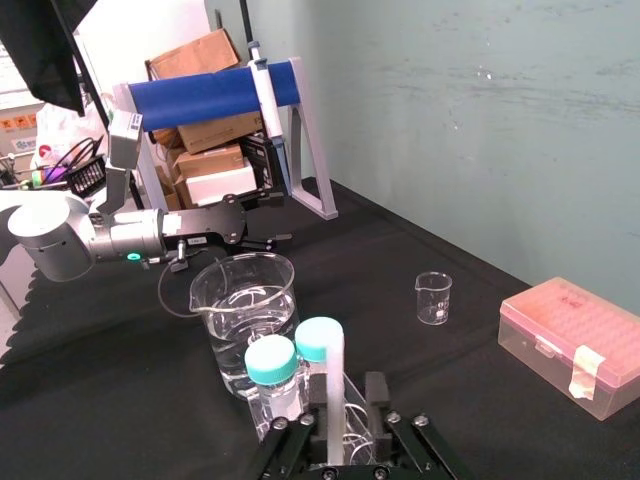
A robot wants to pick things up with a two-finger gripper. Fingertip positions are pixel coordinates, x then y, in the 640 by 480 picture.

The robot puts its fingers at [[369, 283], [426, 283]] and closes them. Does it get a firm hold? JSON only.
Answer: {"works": false, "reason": "misses"}

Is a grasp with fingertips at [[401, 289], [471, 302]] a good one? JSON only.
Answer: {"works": true}

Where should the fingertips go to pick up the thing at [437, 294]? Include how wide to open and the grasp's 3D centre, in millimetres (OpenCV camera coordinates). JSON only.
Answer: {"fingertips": [[406, 300], [459, 304]], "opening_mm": 59, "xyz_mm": [127, 66, 459]}

